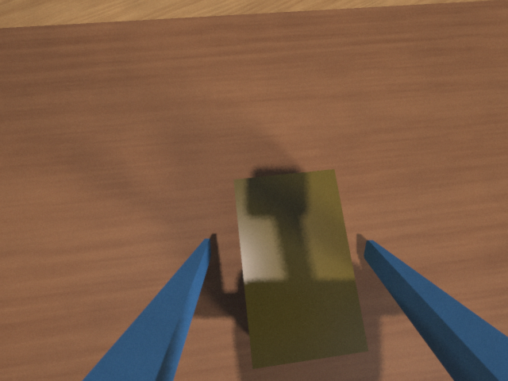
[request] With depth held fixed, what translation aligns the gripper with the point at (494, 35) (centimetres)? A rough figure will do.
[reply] right: 18 cm and up: 14 cm
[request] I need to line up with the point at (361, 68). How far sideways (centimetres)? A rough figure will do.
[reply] right: 7 cm
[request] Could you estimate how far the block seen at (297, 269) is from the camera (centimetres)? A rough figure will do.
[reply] approx. 12 cm
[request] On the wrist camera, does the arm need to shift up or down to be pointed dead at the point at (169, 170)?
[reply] up
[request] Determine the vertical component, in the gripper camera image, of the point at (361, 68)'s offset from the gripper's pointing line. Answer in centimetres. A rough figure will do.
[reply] up: 11 cm
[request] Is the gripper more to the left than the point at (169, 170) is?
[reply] no
